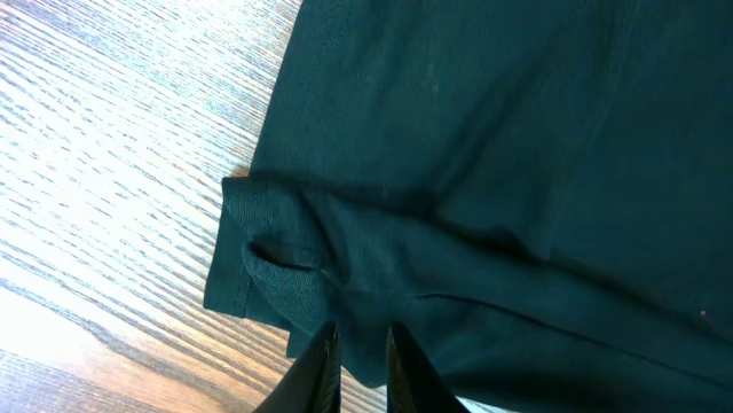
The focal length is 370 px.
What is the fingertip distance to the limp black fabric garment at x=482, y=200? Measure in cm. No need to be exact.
approx. 11 centimeters
